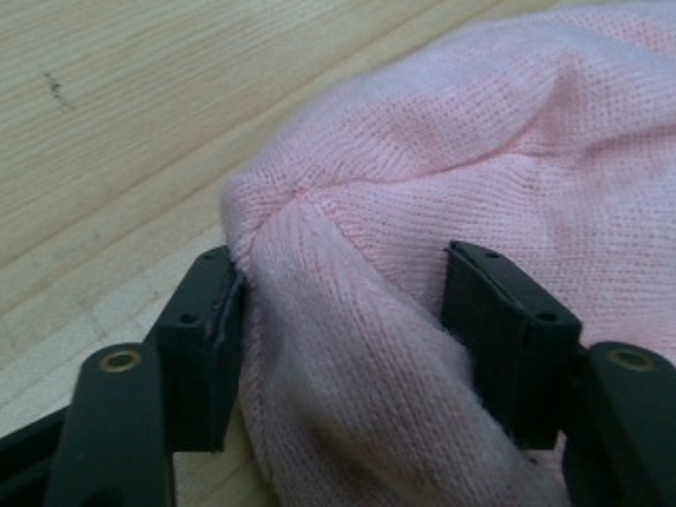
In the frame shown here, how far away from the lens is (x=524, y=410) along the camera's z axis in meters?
0.077

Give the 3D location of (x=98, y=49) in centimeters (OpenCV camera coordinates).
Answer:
(-7.4, -6.3, 13.5)

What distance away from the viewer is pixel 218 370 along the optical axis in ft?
0.248

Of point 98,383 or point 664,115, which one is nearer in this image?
point 98,383

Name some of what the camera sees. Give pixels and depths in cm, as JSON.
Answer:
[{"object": "pink beanie", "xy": [537, 138], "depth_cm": 12.1}]

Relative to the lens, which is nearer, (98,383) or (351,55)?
(98,383)

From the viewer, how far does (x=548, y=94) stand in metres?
0.114

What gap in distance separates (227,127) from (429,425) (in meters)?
0.098

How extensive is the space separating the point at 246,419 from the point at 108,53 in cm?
11.7

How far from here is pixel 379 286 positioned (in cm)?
8.5

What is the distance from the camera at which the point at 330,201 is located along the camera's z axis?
0.312 feet

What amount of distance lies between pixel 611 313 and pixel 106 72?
0.150 m

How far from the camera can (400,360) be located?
0.078 m

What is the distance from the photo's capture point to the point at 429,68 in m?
0.112

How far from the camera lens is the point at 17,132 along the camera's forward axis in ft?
0.407

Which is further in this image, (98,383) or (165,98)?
(165,98)

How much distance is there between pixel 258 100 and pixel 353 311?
83 millimetres

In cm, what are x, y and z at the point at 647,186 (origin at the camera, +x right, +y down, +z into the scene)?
(7.5, -1.6, 11.7)
